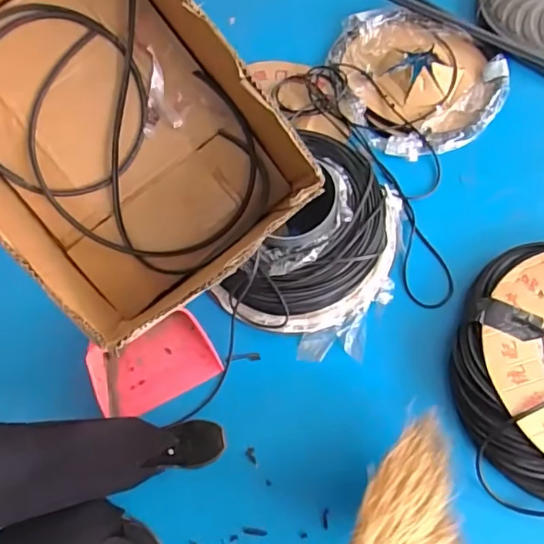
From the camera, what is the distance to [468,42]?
4.499ft

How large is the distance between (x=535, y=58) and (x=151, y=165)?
1.182m

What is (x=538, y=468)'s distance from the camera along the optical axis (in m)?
0.974

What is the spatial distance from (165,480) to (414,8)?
4.439ft

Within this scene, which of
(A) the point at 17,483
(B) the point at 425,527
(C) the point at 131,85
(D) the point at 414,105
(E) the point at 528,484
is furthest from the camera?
(D) the point at 414,105

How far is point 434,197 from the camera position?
1234mm

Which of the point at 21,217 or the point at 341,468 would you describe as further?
the point at 341,468

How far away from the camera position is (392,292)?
1.170m

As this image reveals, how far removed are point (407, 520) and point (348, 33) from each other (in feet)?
3.956

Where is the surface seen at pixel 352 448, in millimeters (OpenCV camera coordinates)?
(162, 354, 1065)

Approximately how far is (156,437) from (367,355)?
467 mm

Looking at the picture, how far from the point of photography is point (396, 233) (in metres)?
1.210

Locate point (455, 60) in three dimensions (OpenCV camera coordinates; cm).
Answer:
(48.6, -56.0, 136.1)

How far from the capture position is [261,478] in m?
1.072

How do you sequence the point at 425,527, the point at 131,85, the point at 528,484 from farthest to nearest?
the point at 528,484
the point at 425,527
the point at 131,85

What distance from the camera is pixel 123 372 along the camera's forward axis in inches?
45.84

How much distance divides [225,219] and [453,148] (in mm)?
870

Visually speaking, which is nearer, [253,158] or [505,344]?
[253,158]

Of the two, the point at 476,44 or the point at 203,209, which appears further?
the point at 476,44

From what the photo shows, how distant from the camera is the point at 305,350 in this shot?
1151 millimetres

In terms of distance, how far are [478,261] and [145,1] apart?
0.885 m

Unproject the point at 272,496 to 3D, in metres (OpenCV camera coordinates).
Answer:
(0.001, 0.446, 1.056)

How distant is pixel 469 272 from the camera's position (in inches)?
45.11
